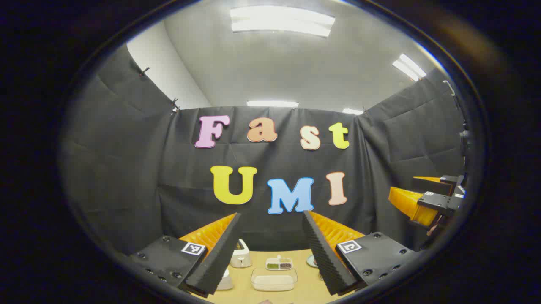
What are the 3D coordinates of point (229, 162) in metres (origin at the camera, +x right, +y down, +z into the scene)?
(-0.341, 0.079, 1.056)

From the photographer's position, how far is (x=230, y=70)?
86.00 inches

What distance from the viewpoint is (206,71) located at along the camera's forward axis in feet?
6.967

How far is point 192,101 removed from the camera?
2.331 m

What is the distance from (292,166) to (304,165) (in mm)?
105

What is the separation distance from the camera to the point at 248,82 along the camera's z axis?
256.6 cm

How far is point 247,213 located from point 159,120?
1.291 metres

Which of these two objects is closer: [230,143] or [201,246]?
[201,246]

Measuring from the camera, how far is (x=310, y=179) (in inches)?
41.29

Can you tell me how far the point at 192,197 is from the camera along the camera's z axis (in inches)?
36.16

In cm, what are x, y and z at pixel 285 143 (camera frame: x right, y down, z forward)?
(11.9, -9.7, 114.2)

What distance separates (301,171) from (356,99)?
9.162 ft

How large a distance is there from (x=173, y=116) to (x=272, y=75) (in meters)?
2.140

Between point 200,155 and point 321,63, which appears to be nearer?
point 200,155

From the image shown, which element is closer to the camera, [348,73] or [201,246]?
[201,246]

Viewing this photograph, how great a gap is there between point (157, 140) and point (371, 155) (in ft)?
6.172

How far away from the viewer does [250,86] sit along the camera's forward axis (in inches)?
106.54

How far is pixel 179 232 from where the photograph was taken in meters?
0.792

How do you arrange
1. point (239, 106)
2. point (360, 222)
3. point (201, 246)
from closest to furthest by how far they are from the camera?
point (201, 246)
point (360, 222)
point (239, 106)

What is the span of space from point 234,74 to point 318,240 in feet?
10.113

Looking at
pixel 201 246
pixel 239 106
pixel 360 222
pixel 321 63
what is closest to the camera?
pixel 201 246

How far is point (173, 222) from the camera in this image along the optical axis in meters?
0.809

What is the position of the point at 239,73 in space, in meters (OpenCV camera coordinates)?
(-0.670, -1.910, 2.280)
